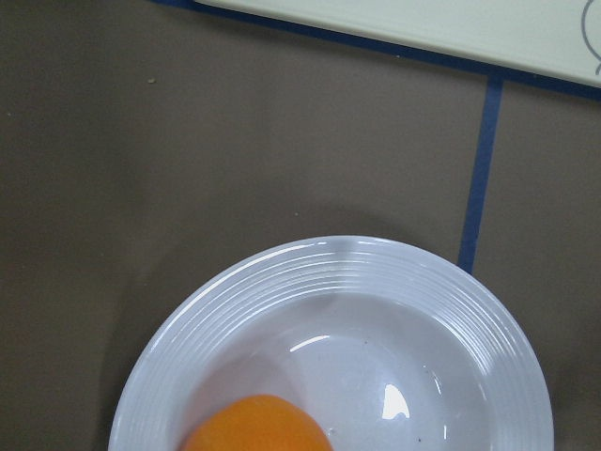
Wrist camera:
Between the spot at (544, 22) and the spot at (205, 290), the nearer to the camera turns out to be the spot at (205, 290).
Along the camera's viewing axis, the spot at (58, 64) is 22.8 centimetres out.
The spot at (48, 426) has a depth from the camera of 23.1 centimetres.
